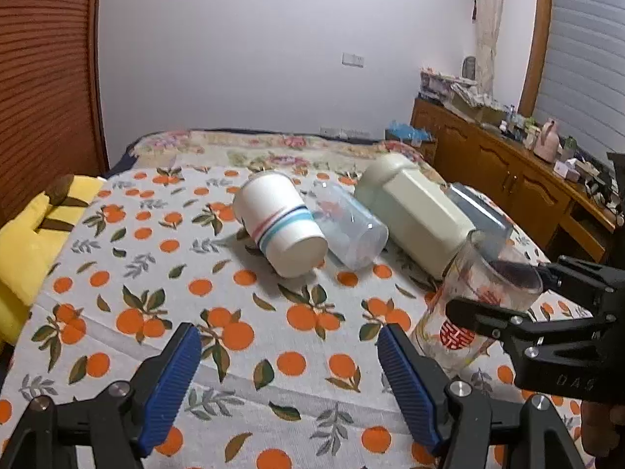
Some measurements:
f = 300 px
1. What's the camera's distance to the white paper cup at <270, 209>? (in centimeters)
26.0
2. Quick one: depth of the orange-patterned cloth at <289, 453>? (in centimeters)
15.2
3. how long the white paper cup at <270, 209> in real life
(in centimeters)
10.3
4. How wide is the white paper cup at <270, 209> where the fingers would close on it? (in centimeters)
5.5
